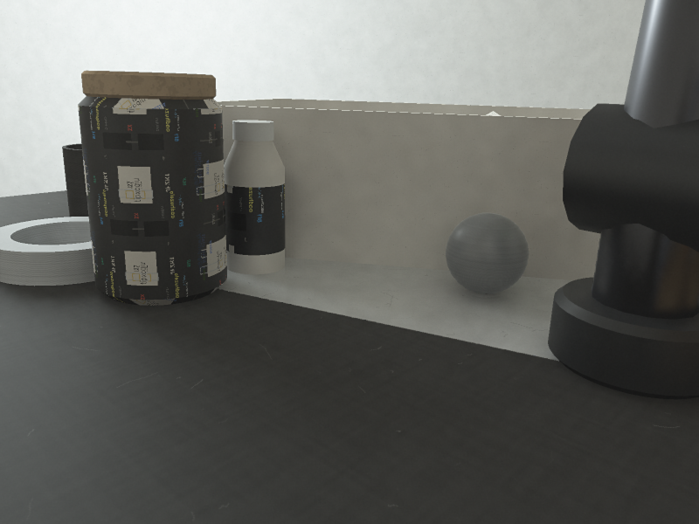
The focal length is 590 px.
How big is the depth gap between the bottle seen at (254, 200) and pixel (630, 206)? Round it.
Answer:
15 centimeters
Tell me: the ball seen at (487, 253) or pixel (564, 297), which is nearer the camera?
Answer:
pixel (564, 297)
From the camera's point of view, is pixel (266, 45) or the jar seen at (154, 184) farther away?
Answer:
pixel (266, 45)
What's the depth to pixel (312, 499)? Round it.
Answer:
21 centimeters
Is it pixel (482, 139) or pixel (666, 326) that's closer to the camera?
Answer:
pixel (666, 326)
How far off is pixel (106, 215) from whoever took this picture? Round it.
Answer:
36 centimeters
